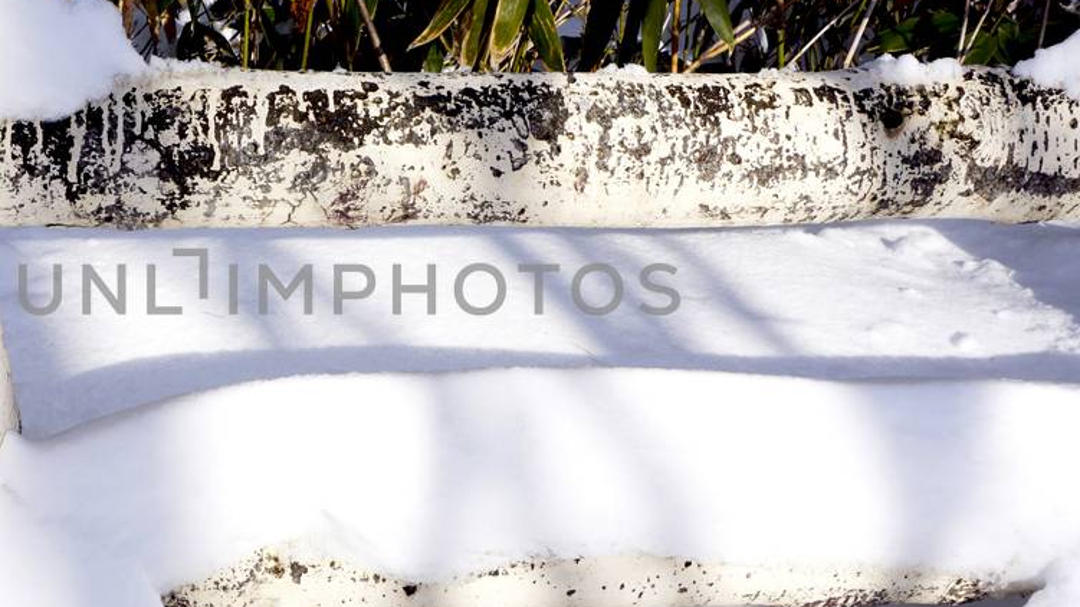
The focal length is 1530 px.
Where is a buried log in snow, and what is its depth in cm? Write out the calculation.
Location: (542, 591)
Edges: (163, 599), (1033, 584)
Apparent span = sqrt((1033 - 163)**2 + (599 - 584)**2) = 870 px
True span ~ 74.0 cm
Distance from the camera = focal length * true span / apparent span = 1530 * 74.0 / 870 = 130.1 cm
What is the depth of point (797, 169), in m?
1.191
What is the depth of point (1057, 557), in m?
1.324
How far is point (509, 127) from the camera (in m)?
1.141
